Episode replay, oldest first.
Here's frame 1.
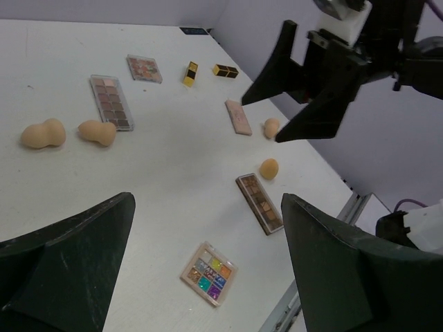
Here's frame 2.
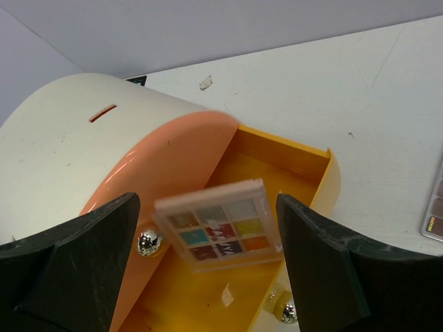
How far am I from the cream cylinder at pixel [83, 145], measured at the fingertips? 9.2 centimetres
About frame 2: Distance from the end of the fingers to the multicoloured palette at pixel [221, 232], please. 5.7 centimetres
